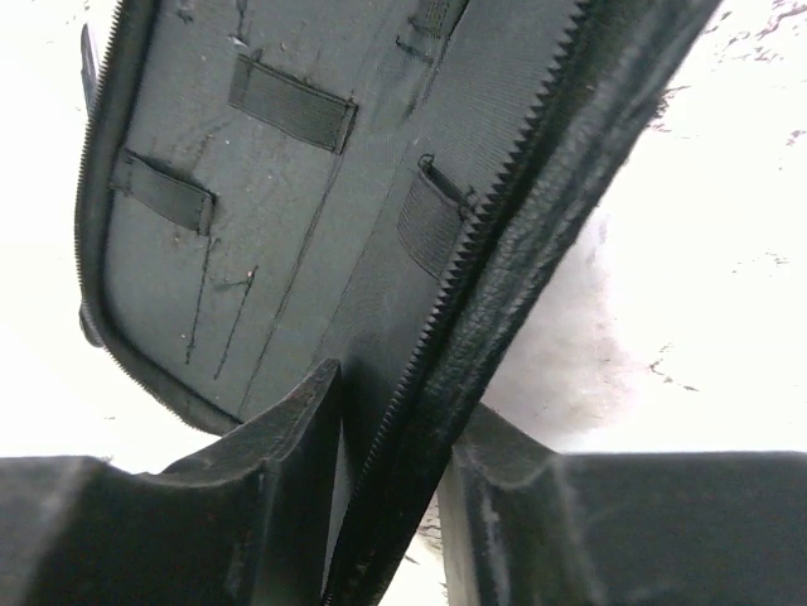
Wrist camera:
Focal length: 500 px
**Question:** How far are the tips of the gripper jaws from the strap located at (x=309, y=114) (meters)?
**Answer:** ~0.084 m

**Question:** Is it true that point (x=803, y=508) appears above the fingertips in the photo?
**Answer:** no

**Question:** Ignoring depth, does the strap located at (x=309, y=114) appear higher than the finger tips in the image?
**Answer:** yes

